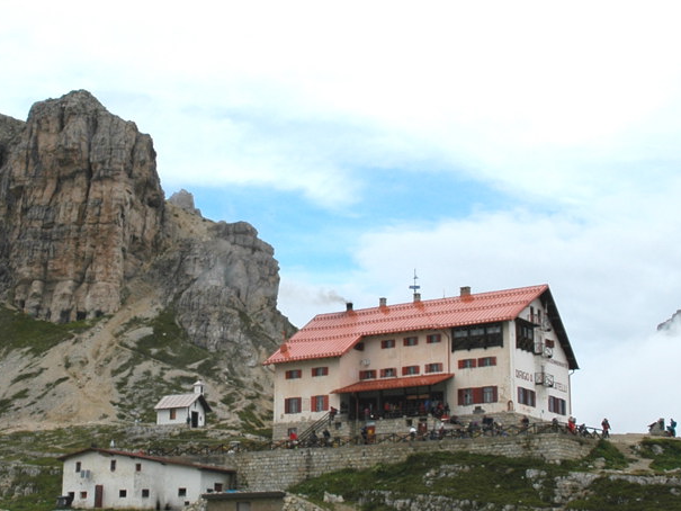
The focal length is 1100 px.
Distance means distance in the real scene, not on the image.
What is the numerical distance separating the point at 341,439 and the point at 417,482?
12178 mm

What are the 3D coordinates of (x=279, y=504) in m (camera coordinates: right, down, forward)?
(-3.64, 14.94, 65.47)

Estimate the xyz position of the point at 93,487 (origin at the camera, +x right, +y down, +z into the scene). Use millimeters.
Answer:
(-17646, 16678, 77538)

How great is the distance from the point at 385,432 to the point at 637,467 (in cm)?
1823

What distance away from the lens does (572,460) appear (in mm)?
68380

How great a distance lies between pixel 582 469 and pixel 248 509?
2030 centimetres

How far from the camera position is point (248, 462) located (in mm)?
78795

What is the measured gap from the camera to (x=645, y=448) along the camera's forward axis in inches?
2845

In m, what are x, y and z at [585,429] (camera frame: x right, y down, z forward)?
(16.24, 11.57, 74.04)

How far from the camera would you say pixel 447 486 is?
2627 inches

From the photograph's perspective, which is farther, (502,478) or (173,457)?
(173,457)

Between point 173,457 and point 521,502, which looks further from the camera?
point 173,457

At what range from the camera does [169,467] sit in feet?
248

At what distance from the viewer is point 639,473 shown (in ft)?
217

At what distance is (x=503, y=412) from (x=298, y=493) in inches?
665

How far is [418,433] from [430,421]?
2.17 m

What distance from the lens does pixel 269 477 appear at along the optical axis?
77270 millimetres

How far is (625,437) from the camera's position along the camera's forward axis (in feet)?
248

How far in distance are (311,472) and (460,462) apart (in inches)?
451

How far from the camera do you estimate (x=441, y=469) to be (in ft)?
227
